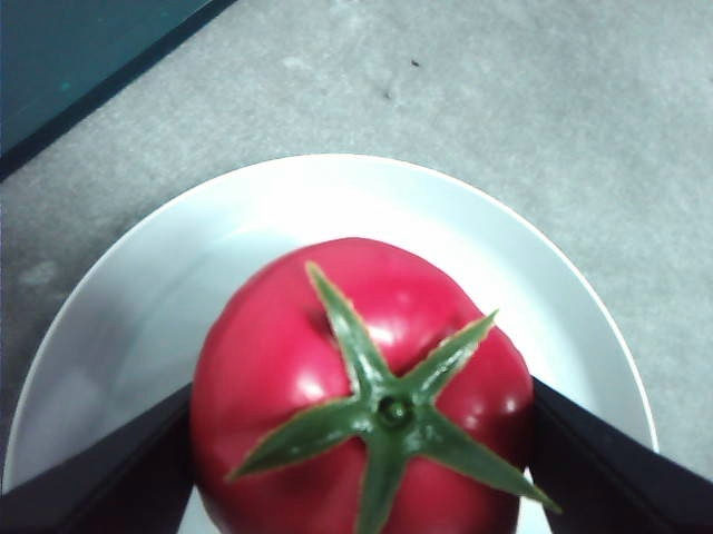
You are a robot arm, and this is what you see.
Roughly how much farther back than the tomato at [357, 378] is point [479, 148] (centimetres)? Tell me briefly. Point [479, 148] sits deeper in the scene than the tomato at [357, 378], by 12.1 centimeters.
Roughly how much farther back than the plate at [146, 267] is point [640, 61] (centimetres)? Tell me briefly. Point [640, 61] sits deeper in the scene than the plate at [146, 267], by 10.2 centimeters.
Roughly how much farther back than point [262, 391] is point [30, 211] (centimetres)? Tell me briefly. Point [30, 211] sits deeper in the scene than point [262, 391], by 7.1 centimeters.
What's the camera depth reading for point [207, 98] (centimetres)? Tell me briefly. Along the camera's viewing axis, point [207, 98] is 20.2 centimeters out.
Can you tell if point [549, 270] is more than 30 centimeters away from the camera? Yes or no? no
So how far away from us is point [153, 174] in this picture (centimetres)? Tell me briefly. Point [153, 174] is at a depth of 18.6 centimeters.
